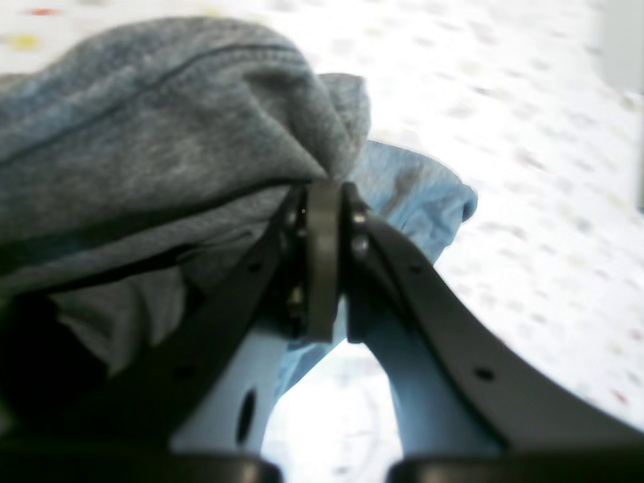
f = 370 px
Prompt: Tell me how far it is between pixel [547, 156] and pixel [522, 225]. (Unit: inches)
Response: 2.4 in

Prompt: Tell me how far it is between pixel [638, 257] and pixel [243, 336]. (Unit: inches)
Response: 15.2 in

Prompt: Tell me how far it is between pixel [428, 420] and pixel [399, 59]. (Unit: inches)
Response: 9.9 in

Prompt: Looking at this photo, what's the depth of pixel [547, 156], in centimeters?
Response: 28.9 cm

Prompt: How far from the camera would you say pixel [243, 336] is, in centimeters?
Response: 6.6 cm

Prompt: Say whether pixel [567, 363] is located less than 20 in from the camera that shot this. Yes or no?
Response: Yes

